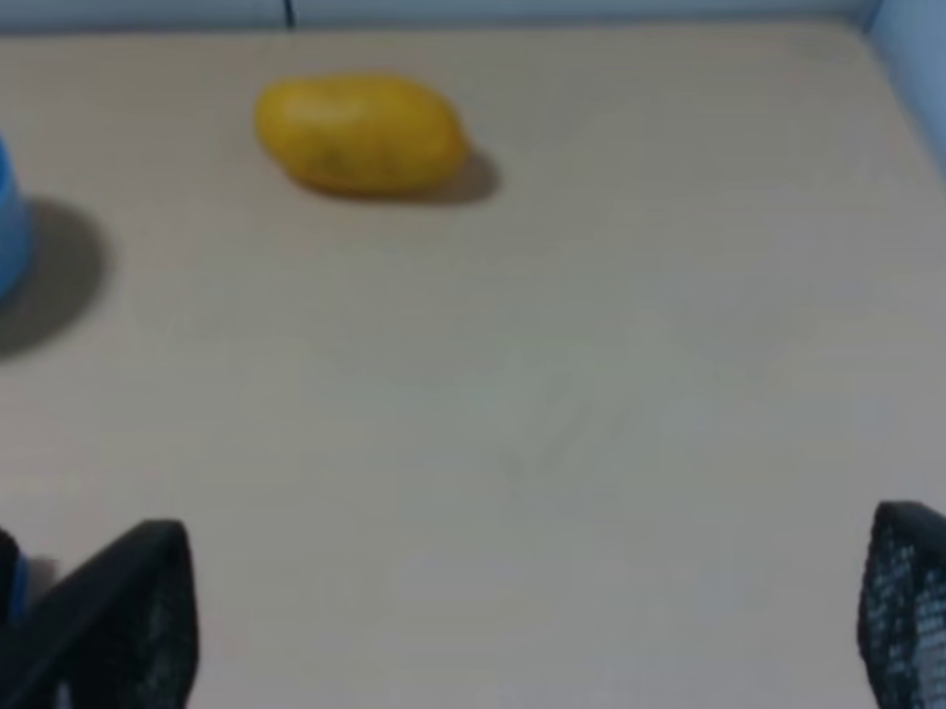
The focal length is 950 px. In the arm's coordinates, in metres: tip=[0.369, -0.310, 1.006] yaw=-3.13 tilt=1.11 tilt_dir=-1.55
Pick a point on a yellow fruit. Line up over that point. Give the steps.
Yellow fruit: pixel (362, 134)
Going straight down, the gripper lands: below the picture
Error right in the picture ≈ -0.068 m
Error up in the picture ≈ 0.359 m
Picture right, in the arm's axes = (cos(yaw), sin(yaw)) = (cos(-3.13), sin(-3.13)) = (-1.000, -0.012)
Picture up, in the arm's axes = (-sin(yaw), cos(yaw)) = (0.012, -1.000)
Move = error right × picture right + error up × picture up = -0.068 × (-1.000, -0.012) + 0.359 × (0.012, -1.000) = (0.072, -0.358) m
New position = tip + move = (0.369, -0.310) + (0.072, -0.358) = (0.441, -0.668) m
Length of the move = √(0.072² + (-0.358)²) = 0.365 m
Already lined up (within 0.02 m)? 0.365 ≥ 0.02, so no
